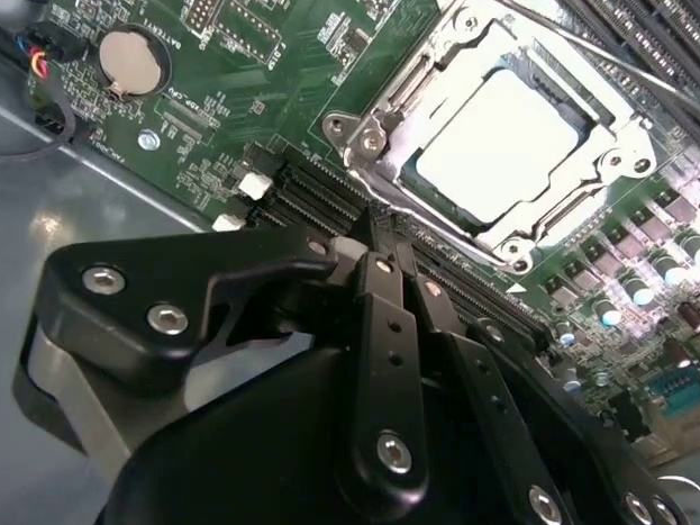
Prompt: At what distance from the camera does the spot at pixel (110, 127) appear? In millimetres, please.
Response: Around 161 millimetres

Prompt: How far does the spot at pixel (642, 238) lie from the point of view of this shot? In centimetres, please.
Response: Around 16.9 centimetres

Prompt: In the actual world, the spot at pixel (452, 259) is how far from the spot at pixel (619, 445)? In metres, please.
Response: Around 0.101 metres

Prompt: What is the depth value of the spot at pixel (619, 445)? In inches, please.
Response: Around 3.6 inches

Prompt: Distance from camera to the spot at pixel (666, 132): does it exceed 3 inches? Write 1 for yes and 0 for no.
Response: 1

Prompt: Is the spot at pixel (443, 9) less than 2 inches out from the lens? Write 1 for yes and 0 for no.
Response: 0

